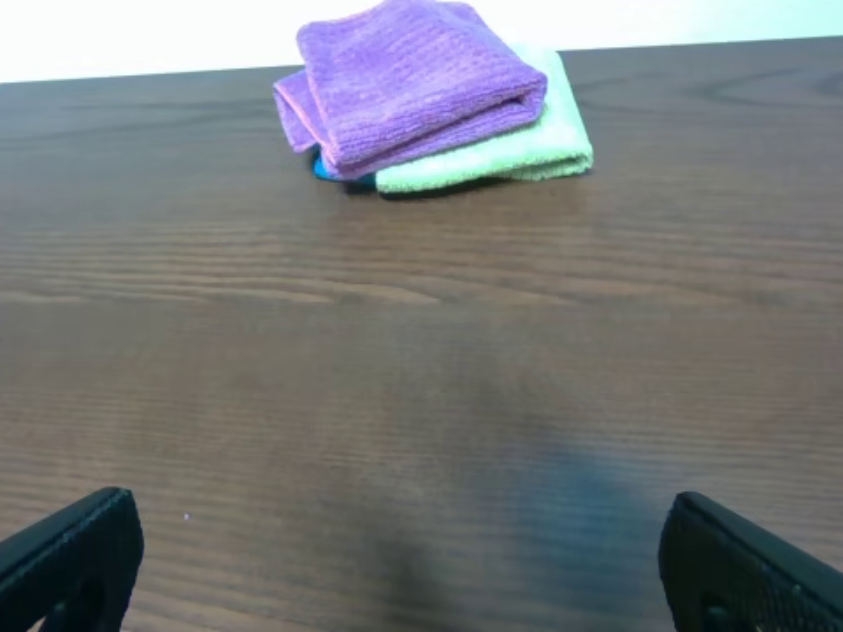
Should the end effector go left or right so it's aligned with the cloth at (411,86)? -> right
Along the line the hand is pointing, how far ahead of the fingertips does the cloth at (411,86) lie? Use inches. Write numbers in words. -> thirteen inches
